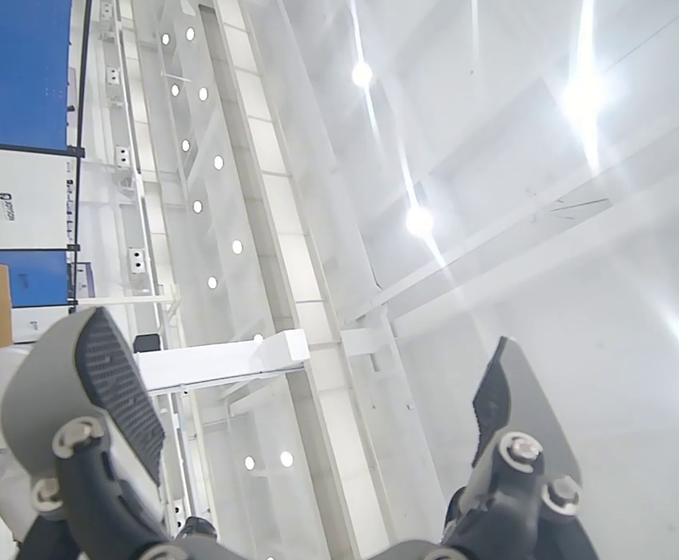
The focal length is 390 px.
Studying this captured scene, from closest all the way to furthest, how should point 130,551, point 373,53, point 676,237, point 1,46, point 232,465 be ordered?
point 130,551
point 1,46
point 676,237
point 373,53
point 232,465

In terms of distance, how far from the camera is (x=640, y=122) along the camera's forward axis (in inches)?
101.85

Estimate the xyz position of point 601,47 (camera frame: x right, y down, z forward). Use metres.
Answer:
(1.726, -1.535, 2.699)

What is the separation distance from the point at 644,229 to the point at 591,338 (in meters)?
0.81

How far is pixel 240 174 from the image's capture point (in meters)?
5.55

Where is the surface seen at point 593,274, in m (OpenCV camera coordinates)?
(1.788, -0.032, 2.837)

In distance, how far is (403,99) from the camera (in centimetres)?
397.5

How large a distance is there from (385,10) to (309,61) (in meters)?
1.25

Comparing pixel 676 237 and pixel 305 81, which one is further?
pixel 305 81

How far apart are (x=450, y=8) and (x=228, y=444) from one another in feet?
20.67

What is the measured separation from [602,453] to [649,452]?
12.34 inches

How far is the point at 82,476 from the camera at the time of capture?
66 mm

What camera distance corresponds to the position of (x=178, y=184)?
22.196 feet

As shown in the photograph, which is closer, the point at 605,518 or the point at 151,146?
the point at 605,518

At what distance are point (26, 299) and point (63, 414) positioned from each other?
516.5 cm

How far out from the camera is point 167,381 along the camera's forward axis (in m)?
4.21

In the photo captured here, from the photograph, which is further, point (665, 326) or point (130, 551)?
point (665, 326)

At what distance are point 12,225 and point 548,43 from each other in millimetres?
4497

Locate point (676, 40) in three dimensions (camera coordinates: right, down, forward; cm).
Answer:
(201.7, -144.1, 238.7)

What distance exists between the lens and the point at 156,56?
6903 mm

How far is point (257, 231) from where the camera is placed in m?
5.42

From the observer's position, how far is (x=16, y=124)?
7.695 feet

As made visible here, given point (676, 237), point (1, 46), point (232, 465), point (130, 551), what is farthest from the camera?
point (232, 465)
